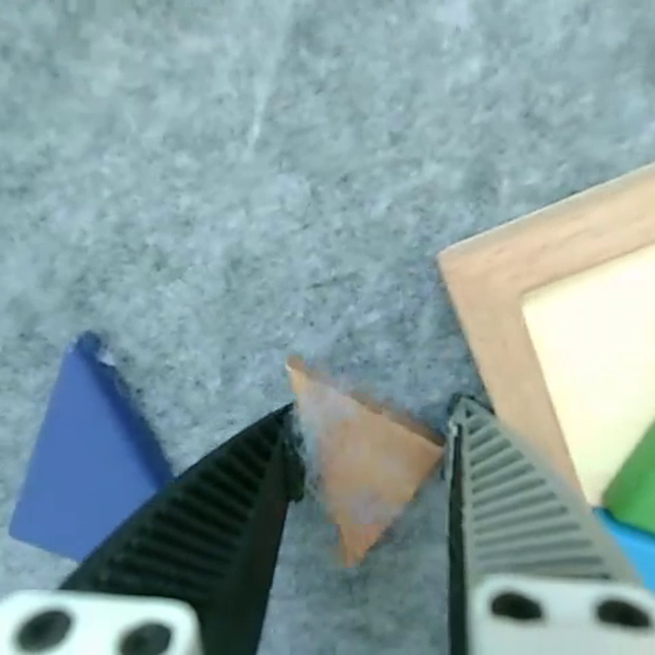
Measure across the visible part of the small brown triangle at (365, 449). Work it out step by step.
Physical size ≈ 2.2 cm
Endpoints: (314, 463), (429, 432)
Apparent size = √((429 − 314)² + (463 − 432)²) = 119 px
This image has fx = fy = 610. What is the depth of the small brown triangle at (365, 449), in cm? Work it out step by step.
Distance = focal length × physical size ÷ apparent size = 610 × 2.2 ÷ 119 = 11.3 cm
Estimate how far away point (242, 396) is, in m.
0.12
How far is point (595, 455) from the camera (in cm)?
11.7
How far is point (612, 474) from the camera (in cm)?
11.9
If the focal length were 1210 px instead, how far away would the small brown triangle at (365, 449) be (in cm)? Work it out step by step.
Distance = focal length × physical size ÷ apparent size = 1210 × 2.2 ÷ 119 = 22.4 cm
